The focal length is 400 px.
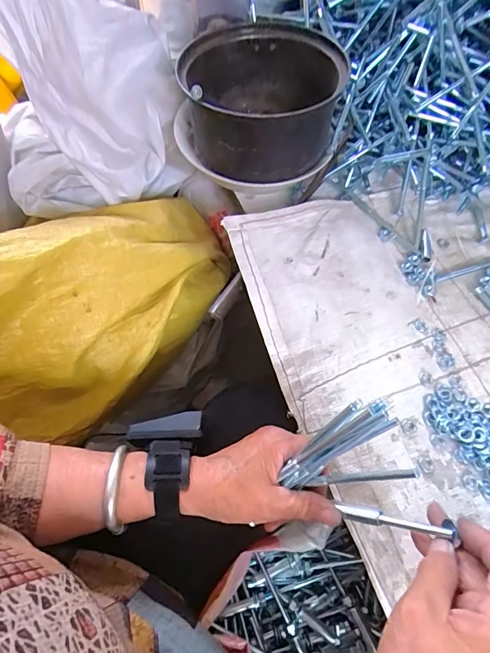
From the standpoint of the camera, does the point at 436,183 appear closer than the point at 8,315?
No

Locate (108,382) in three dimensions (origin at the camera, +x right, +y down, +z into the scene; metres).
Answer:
(-0.155, 0.064, 0.455)

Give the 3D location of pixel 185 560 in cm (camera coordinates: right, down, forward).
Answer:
(-7.9, 31.2, 53.1)

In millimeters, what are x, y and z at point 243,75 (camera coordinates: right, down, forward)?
(-2, -294, 468)

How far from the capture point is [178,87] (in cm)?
46.7

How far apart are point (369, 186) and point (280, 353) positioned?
0.856 ft

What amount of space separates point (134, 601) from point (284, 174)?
0.416 meters

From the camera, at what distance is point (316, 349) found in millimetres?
386

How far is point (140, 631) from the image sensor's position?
298mm

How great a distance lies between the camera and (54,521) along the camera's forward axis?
0.295m

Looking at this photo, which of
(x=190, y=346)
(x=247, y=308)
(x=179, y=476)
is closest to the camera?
(x=179, y=476)

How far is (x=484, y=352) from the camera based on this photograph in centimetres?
40.7

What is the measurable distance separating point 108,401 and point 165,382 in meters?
0.106

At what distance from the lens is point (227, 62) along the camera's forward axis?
1.453ft

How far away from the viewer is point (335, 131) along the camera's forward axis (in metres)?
0.442

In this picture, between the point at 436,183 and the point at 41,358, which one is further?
the point at 436,183

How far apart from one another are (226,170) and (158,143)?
13.8 cm

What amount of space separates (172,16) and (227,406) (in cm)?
54.5

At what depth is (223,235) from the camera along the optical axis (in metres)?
0.572

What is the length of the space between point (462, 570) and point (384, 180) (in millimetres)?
428

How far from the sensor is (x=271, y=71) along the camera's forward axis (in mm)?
465

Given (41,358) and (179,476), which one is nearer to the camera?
(179,476)

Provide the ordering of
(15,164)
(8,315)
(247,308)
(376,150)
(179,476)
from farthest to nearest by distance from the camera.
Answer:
1. (247,308)
2. (376,150)
3. (15,164)
4. (8,315)
5. (179,476)
